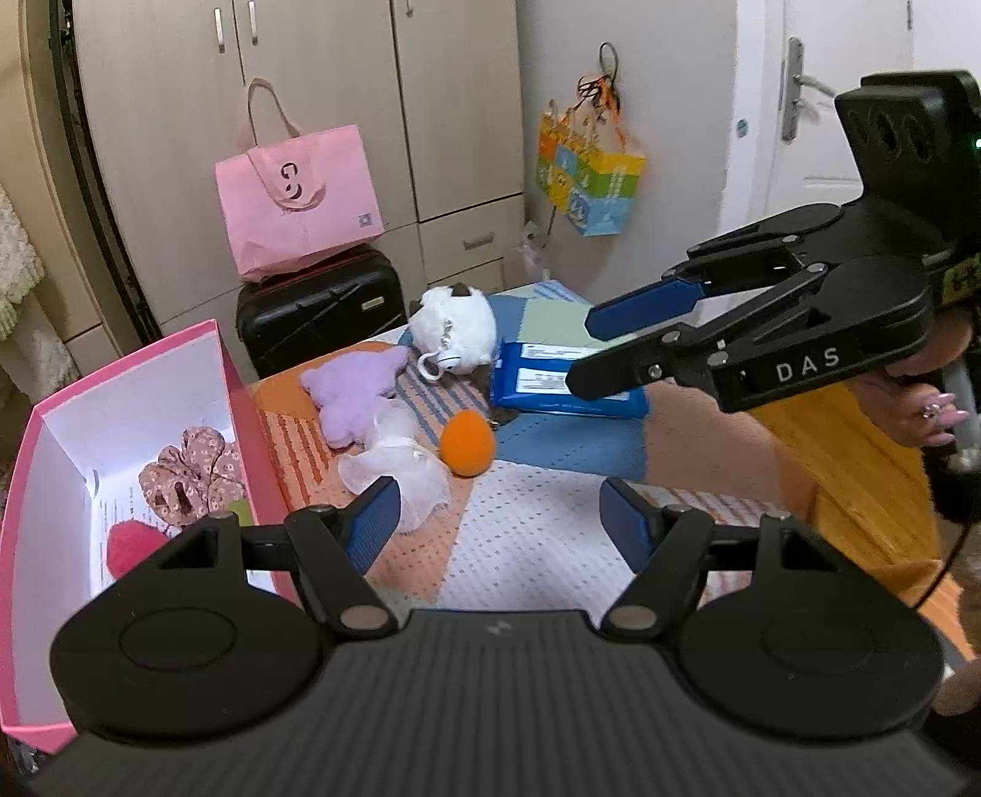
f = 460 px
<question>Not the pixel distance, the real one: how far is the purple plush at (x=356, y=393) from the white plush at (x=457, y=328)?
Options: 0.100 m | 0.147 m</question>
<answer>0.100 m</answer>
<question>Give me the depth of the pink bag at (x=301, y=203).
Options: 0.195 m | 1.645 m | 0.808 m | 0.397 m</question>
<answer>0.808 m</answer>
<question>Which of these is closer to the viewer: the blue wipes pack at (x=533, y=392) or the orange ball at (x=468, y=443)?
Options: the orange ball | the blue wipes pack</question>
<answer>the orange ball</answer>
<question>Which one is closer up, the red fuzzy ball at (x=132, y=546) or the black suitcase at (x=319, y=313)?
Options: the red fuzzy ball | the black suitcase</question>
<answer>the red fuzzy ball</answer>
